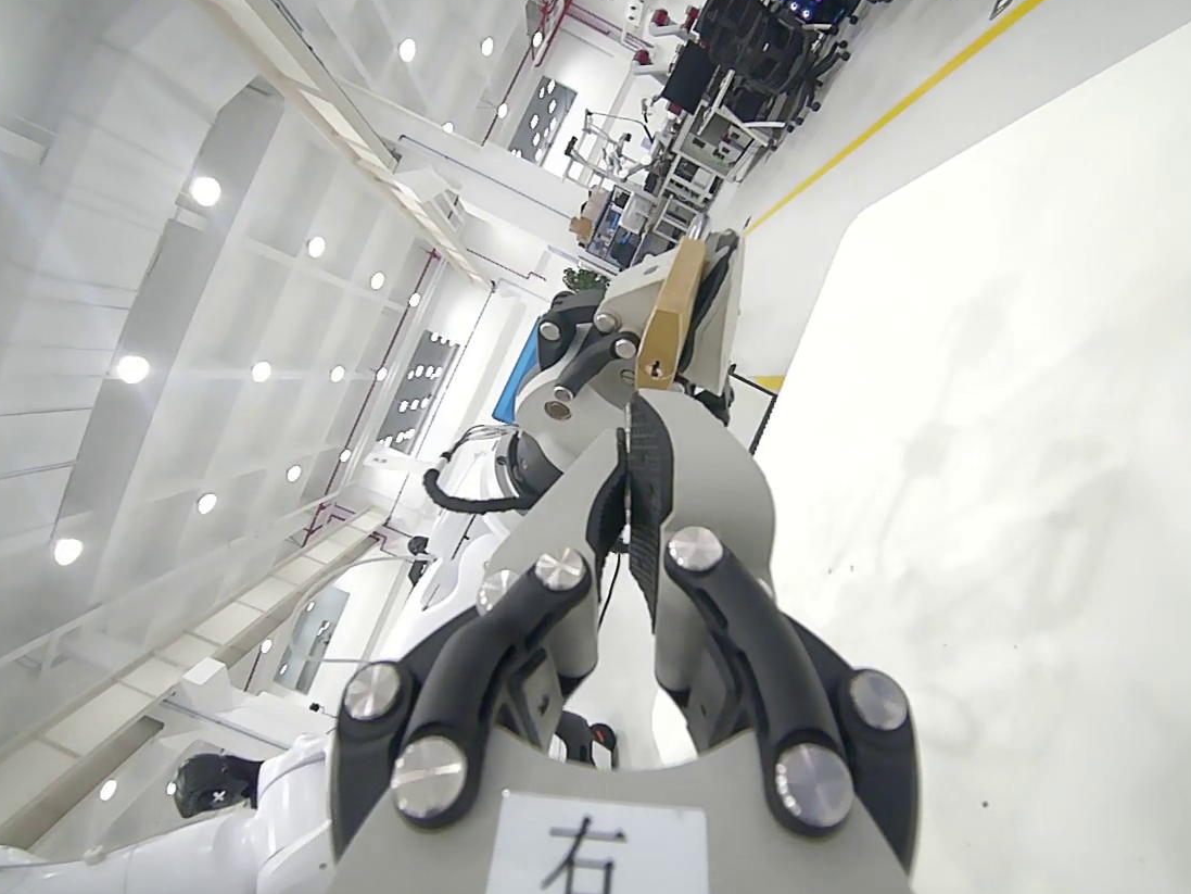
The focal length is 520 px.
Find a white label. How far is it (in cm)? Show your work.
Location: (570, 865)
Edge pixels: (492, 857), (708, 877)
Apparent span = √((708 − 492)² + (877 − 857)²) = 217 px
Actual span ≈ 2.2 cm
Depth = focal length × actual span / apparent span = 520 × 2.2 / 217 = 5.3 cm
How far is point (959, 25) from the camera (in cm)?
206.5
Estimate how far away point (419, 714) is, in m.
0.06
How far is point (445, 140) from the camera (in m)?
4.36
